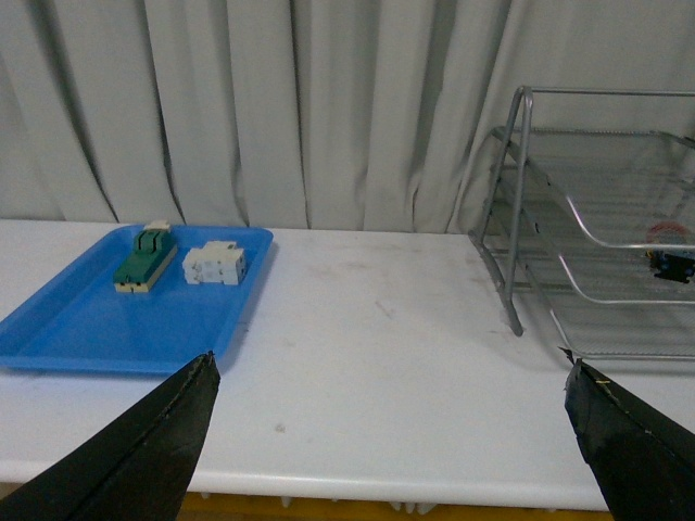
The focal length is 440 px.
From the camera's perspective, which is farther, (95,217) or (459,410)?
(95,217)

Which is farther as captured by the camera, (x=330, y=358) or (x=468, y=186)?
(x=468, y=186)

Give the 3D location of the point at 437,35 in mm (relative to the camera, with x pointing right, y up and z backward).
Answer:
(122, 315, -585)

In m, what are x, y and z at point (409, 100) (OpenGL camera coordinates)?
(0.089, 0.238, -0.618)

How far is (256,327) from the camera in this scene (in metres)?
0.532

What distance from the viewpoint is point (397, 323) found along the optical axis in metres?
0.541

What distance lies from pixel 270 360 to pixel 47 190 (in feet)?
1.845

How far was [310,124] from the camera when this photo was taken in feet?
2.117

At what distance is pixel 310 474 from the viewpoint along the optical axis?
0.363 metres

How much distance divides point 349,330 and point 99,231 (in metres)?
0.502

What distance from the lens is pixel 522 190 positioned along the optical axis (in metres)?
0.522

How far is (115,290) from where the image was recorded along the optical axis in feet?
1.947

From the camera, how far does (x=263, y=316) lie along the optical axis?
1.804 feet

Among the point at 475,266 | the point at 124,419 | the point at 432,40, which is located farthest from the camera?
the point at 475,266

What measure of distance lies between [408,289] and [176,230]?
0.392m

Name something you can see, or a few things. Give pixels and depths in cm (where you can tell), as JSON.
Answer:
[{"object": "button", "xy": [669, 256]}, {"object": "green block", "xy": [146, 262], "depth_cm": 60.6}, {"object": "rack", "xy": [520, 217], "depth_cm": 54.1}]

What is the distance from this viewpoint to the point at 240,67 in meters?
0.603

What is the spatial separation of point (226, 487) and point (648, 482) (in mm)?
354
